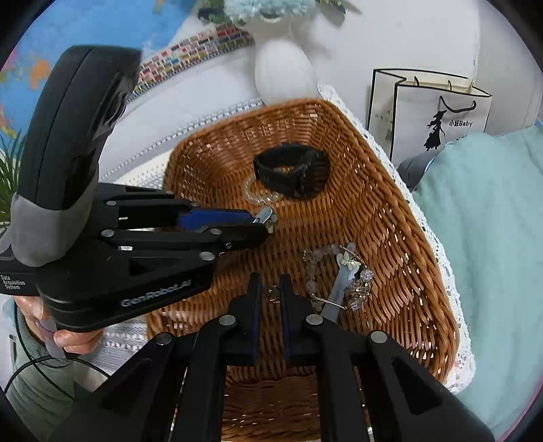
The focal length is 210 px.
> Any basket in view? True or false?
True.
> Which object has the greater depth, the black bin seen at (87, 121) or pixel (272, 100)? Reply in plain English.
I can't see the black bin here.
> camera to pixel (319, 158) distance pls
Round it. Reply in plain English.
I'd say 17 centimeters.
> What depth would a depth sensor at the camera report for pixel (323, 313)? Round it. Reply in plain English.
It's 13 centimeters away.
